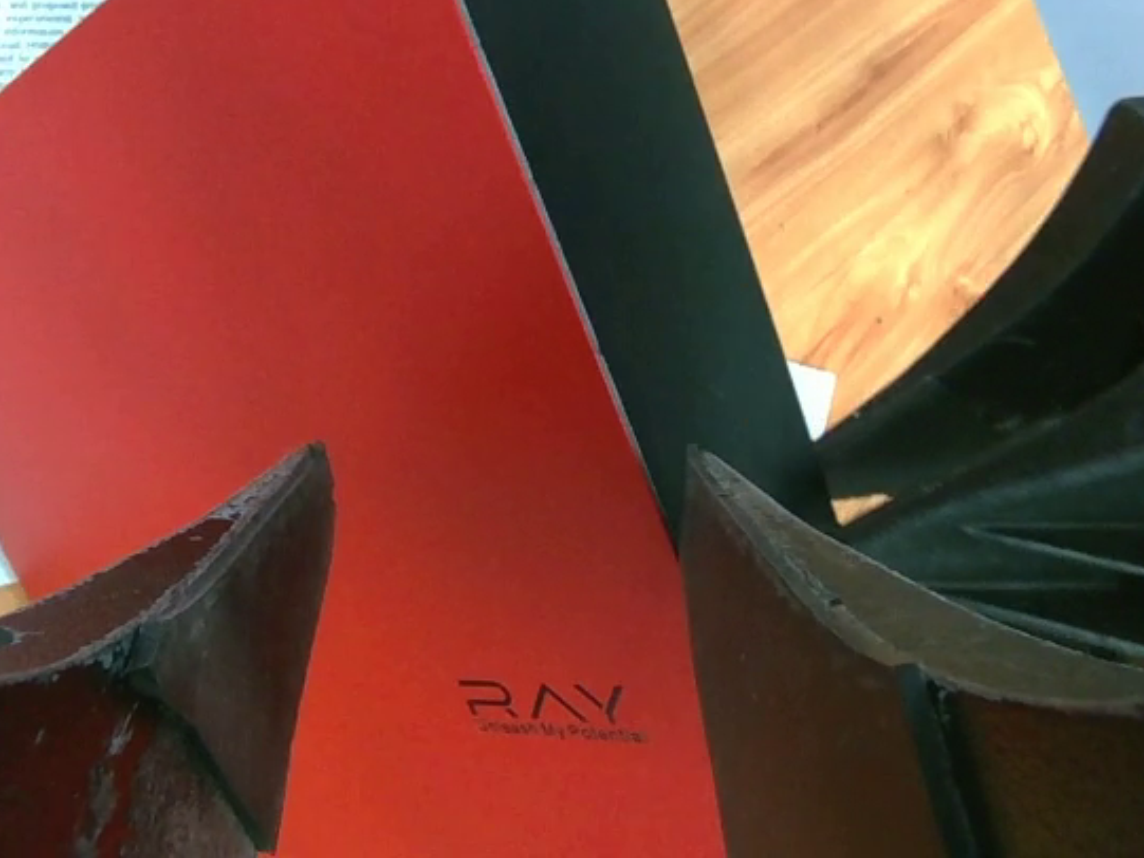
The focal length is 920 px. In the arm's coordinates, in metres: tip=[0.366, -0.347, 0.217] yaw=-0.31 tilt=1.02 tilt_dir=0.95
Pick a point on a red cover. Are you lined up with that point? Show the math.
Red cover: at (216, 267)
Where the gripper would land if lowered vertically: (482, 464)
Offset right in the picture ≈ -0.038 m
Offset up in the picture ≈ 0.036 m
Picture right, in the arm's axes = (cos(yaw), sin(yaw)) = (cos(-0.31), sin(-0.31)) = (0.952, -0.305)
Picture up, in the arm's axes = (-sin(yaw), cos(yaw)) = (0.305, 0.952)
Move = offset right · picture right + offset up · picture up = -0.038 · (0.952, -0.305) + 0.036 · (0.305, 0.952) = (-0.025, 0.046) m
New position = tip + move = (0.366, -0.347) + (-0.025, 0.046) = (0.341, -0.301) m
Length of the move = √((-0.025)² + 0.046²) = 0.052 m
Lined up (within 0.02 m)? 0.052 ≥ 0.02, so no
